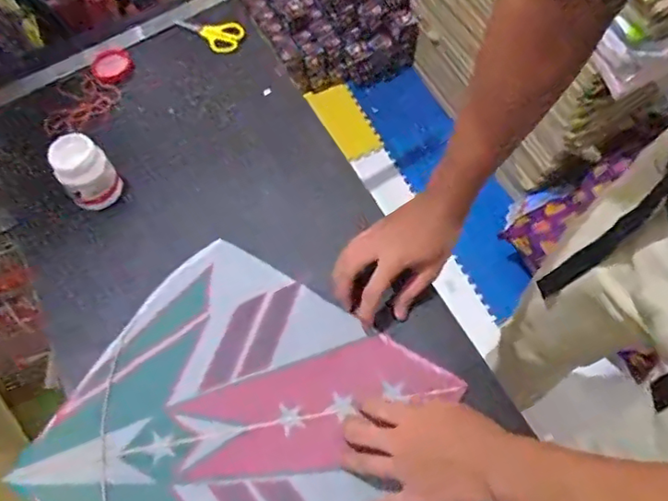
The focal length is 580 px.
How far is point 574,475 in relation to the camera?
0.40 meters

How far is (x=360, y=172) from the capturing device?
159.0cm

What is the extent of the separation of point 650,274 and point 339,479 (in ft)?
1.11

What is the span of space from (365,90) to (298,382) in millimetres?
1200

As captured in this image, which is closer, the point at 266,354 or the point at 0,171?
the point at 266,354

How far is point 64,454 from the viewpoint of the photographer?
1.907ft

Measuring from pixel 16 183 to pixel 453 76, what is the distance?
1090mm

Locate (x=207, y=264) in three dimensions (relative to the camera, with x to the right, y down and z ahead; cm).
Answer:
(-14.5, 1.6, 66.7)

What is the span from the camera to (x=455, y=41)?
60.87 inches

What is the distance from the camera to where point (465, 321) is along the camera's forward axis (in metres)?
1.39

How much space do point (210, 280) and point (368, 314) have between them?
0.617 ft

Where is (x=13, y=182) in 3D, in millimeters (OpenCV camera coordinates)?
(-504, -106, 913)

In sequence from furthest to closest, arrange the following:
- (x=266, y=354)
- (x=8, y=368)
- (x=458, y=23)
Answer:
(x=458, y=23), (x=8, y=368), (x=266, y=354)

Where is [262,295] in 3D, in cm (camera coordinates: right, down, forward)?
(-8.0, 5.0, 64.6)

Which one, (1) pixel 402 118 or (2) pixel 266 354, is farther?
(1) pixel 402 118

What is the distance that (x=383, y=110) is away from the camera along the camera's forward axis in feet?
5.34

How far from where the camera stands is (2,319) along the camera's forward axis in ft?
3.61

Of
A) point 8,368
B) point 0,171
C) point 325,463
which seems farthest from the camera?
point 8,368

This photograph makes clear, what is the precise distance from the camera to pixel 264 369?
0.61 metres

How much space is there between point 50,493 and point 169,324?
0.640 feet

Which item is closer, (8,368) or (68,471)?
(68,471)

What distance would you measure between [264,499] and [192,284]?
244 millimetres

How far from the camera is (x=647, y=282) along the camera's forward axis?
0.51m
